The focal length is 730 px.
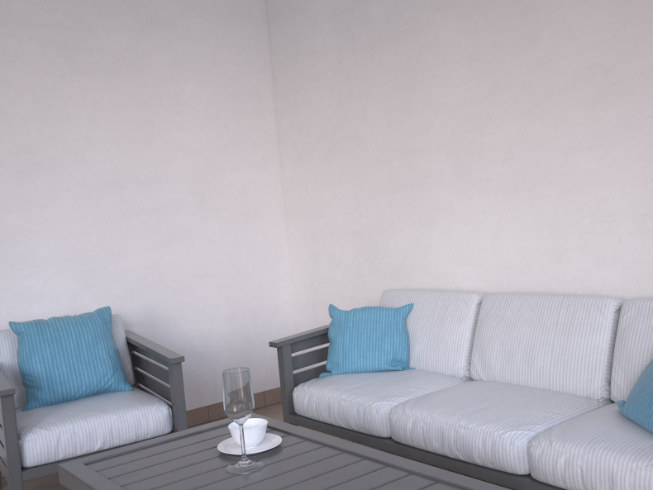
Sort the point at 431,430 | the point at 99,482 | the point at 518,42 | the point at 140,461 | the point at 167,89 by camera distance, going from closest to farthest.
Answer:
the point at 99,482 → the point at 140,461 → the point at 431,430 → the point at 518,42 → the point at 167,89

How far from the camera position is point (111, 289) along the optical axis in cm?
407

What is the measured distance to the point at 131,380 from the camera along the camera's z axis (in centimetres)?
375

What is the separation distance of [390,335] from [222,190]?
158 centimetres

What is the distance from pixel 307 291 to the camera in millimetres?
4680

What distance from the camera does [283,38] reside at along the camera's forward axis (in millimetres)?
4623

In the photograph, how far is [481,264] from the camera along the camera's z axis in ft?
11.6

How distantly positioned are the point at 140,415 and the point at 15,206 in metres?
1.33

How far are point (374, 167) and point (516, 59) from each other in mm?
1060

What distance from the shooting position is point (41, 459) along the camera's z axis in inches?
119

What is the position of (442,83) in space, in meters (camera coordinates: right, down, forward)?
(0.57, -0.79, 3.62)

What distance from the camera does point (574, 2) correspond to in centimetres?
302

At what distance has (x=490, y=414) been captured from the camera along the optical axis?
265 cm

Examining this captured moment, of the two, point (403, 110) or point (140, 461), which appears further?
point (403, 110)

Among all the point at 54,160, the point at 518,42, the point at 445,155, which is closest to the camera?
the point at 518,42

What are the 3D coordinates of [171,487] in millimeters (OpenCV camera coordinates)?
(-426, 665, 2008)

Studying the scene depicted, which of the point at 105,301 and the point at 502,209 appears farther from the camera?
the point at 105,301

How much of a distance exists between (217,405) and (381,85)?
2.13m

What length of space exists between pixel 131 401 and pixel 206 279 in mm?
1198

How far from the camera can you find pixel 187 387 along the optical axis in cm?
433

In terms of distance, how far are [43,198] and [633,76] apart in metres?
2.89

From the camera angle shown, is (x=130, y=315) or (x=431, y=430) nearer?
(x=431, y=430)

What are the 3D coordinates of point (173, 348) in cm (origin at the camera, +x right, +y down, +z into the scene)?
(-90, 61, 429)
